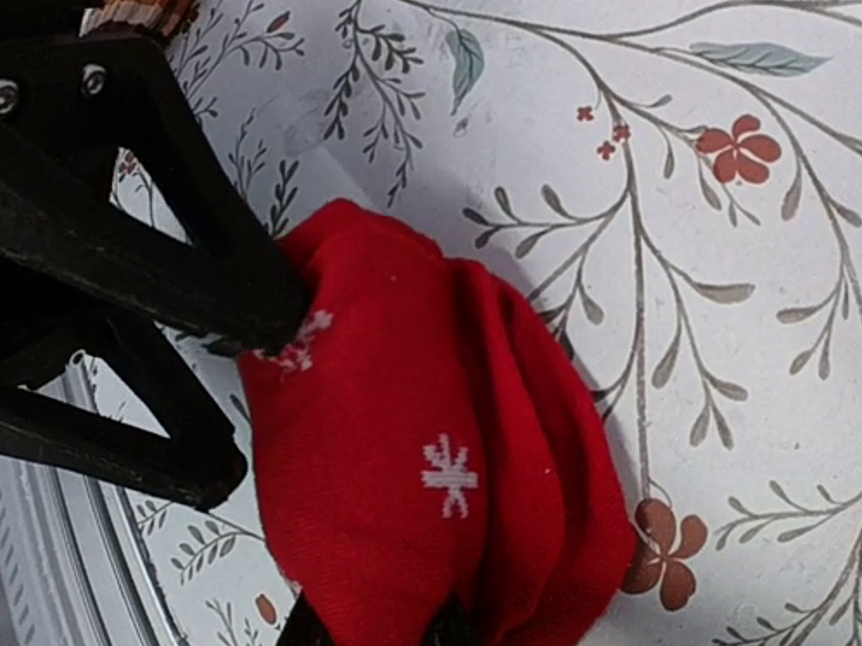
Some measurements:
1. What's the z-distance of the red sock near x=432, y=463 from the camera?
Approximately 8.2cm.
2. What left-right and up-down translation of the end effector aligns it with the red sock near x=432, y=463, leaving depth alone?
Adjust 0.7cm right and 3.2cm up.
